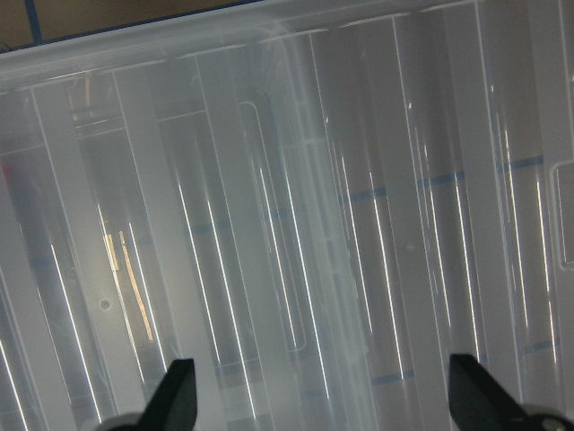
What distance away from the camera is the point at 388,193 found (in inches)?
19.81

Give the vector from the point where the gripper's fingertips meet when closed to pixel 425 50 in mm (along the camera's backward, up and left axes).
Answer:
(-322, 248, -146)

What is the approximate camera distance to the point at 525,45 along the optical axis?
1.595 feet

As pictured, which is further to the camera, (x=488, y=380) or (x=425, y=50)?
(x=425, y=50)

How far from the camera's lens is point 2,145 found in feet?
1.54

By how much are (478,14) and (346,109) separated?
185 mm

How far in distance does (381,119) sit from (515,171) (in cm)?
17.7

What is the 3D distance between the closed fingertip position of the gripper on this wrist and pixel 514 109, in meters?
0.46

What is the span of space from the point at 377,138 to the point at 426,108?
0.07 meters

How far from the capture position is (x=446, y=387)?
0.54 m

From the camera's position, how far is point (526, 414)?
11.2 cm

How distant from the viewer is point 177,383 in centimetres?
12.7

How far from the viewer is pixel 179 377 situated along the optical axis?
130mm

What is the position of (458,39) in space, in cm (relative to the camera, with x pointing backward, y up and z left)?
(-48.2, 20.3, -19.7)

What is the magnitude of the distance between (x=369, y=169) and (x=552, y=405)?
404 millimetres

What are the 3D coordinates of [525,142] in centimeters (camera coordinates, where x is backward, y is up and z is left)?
(-50.3, 8.8, -28.5)

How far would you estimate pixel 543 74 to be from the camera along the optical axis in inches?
19.36

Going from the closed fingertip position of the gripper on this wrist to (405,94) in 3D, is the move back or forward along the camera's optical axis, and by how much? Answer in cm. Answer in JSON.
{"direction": "forward", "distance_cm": 32.8}

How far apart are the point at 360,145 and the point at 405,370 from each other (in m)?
0.29

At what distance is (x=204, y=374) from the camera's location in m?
0.52

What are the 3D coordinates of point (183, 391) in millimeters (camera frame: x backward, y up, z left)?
(-130, -55, 33)

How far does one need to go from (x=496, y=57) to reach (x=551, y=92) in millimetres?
80
